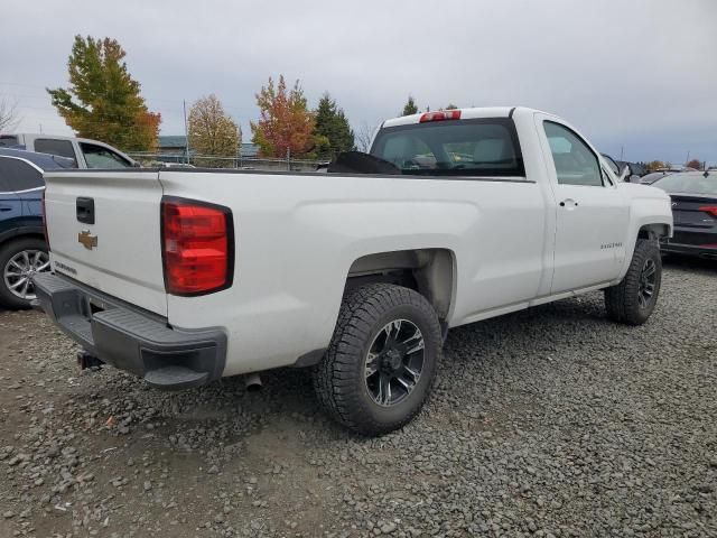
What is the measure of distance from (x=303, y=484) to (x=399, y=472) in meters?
0.47

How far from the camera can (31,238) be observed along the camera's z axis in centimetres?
498

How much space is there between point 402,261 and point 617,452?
1.54 meters

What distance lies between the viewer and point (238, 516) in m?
2.21

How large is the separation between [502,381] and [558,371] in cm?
52

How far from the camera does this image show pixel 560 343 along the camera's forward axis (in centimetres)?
443

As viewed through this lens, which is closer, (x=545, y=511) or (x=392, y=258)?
(x=545, y=511)

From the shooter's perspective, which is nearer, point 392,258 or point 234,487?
point 234,487

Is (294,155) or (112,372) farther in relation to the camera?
(294,155)

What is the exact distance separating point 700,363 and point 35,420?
15.4 ft

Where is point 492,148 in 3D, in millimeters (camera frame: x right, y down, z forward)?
(988, -889, 3760)

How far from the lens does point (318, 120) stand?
124ft

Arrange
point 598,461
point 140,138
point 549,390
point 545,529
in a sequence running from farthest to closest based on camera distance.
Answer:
point 140,138
point 549,390
point 598,461
point 545,529

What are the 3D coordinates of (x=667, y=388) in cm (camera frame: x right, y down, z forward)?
(214, 83, 354)

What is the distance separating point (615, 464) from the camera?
8.49ft

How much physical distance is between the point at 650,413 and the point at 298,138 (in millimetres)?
32367

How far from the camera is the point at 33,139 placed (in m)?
8.47

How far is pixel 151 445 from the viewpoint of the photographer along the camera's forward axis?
8.90 ft

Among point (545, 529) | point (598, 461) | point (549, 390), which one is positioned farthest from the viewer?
point (549, 390)

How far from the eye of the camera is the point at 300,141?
3366 centimetres

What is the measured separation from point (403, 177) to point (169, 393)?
6.73 feet

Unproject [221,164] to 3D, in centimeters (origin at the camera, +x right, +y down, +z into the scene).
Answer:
(-634, -484, 2352)

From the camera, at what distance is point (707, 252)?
25.1ft
